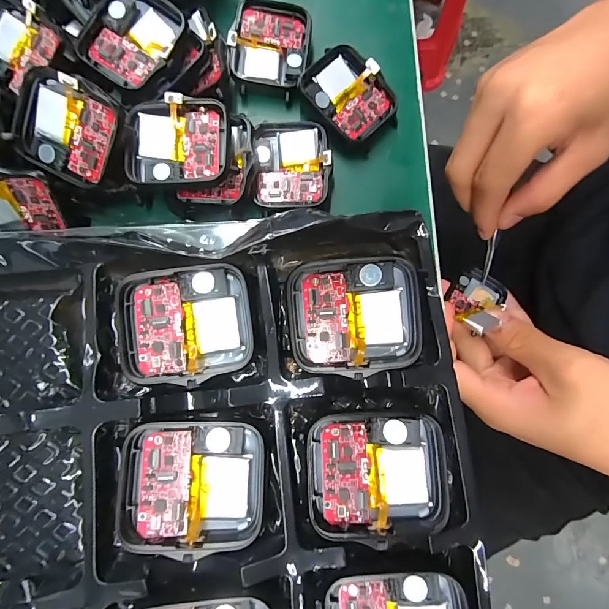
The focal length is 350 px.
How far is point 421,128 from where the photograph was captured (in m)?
0.18

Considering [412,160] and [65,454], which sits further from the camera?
[412,160]

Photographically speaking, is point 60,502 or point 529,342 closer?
point 60,502

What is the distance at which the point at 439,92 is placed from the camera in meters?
0.98

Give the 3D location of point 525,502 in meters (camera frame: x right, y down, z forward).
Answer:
(0.207, 0.185, 0.332)

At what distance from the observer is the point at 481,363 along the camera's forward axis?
0.23 metres

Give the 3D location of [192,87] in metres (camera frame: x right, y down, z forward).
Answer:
(-0.053, -0.103, 0.169)

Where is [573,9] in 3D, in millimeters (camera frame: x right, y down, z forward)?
(915, -1002, 1205)

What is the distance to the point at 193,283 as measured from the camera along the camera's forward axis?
120 mm

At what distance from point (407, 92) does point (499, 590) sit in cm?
100.4

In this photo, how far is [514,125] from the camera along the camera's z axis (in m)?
0.18

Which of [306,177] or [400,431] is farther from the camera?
[306,177]

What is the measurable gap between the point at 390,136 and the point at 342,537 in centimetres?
17.4

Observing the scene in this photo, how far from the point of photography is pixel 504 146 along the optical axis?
19.0 centimetres

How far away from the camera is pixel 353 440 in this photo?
0.372 feet

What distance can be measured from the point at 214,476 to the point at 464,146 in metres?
0.21

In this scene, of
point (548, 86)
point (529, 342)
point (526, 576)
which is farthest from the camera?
point (526, 576)

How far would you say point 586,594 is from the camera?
76.6 cm

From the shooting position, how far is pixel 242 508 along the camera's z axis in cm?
11.0

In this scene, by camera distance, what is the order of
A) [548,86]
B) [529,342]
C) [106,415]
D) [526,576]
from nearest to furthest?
1. [106,415]
2. [548,86]
3. [529,342]
4. [526,576]

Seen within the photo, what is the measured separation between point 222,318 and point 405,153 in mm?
127

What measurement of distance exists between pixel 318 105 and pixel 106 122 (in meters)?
0.09
